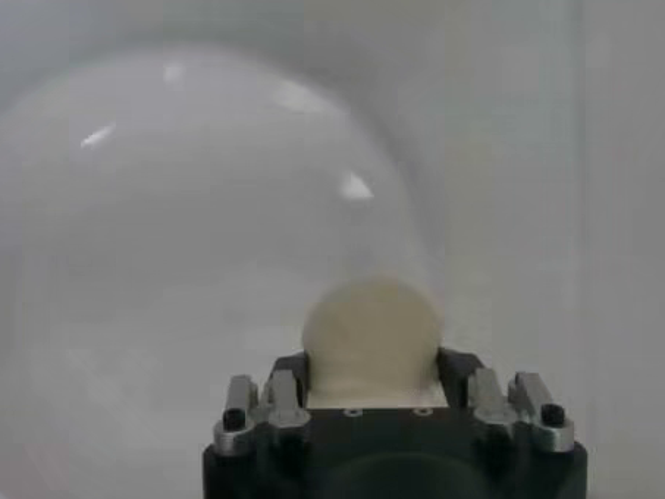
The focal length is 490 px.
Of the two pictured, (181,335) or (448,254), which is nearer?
(181,335)

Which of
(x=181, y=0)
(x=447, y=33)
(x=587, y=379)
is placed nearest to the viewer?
(x=181, y=0)

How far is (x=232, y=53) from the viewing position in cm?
30.5

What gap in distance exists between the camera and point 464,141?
1.236ft

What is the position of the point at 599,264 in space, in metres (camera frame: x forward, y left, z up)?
(0.408, -0.232, -0.013)

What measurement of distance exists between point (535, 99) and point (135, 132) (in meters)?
0.309

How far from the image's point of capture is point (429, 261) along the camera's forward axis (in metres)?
0.362

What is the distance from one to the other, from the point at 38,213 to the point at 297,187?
0.154 meters

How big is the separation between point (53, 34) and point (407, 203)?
24.6cm

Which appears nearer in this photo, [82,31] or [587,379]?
[82,31]

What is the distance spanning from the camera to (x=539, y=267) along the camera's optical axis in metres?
0.402

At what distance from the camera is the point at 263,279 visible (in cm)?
32.9

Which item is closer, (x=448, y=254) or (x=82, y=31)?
(x=82, y=31)

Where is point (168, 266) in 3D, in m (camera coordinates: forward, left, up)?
(0.310, 0.103, -0.011)

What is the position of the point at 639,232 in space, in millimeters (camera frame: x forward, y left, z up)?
(395, -259, 14)

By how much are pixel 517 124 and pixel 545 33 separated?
0.271 ft

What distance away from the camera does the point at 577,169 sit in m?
0.411

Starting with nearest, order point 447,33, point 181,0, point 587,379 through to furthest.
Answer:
point 181,0 → point 447,33 → point 587,379

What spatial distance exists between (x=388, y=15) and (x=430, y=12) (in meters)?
0.036

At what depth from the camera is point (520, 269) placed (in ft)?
1.302

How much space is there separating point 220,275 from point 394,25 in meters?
0.220

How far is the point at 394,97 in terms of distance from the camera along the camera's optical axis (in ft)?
1.171

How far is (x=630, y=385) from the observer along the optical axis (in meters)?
0.396
